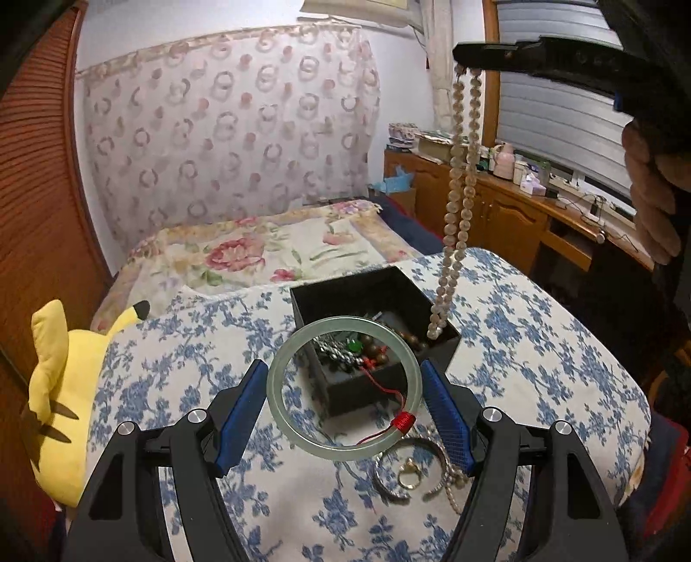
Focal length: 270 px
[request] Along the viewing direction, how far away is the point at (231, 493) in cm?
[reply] Close to 15 centimeters.
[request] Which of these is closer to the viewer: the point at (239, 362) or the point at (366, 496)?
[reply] The point at (366, 496).
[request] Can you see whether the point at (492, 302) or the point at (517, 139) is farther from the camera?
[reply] Farther: the point at (517, 139)
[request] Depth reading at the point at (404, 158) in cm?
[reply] The point at (404, 158) sits about 188 centimeters away.
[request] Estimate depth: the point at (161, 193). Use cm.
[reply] Approximately 151 centimeters.
